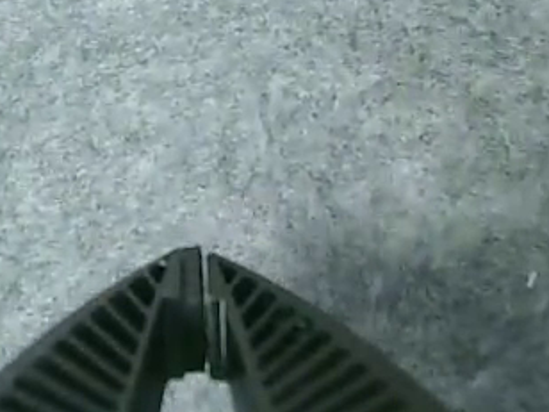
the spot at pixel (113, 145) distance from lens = 6.7 inches
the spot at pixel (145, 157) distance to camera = 6.7 inches
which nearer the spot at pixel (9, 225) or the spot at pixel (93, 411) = The spot at pixel (93, 411)
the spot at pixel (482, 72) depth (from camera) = 6.3 inches
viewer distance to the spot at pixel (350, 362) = 4.1 inches
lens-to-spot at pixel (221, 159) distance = 6.5 inches
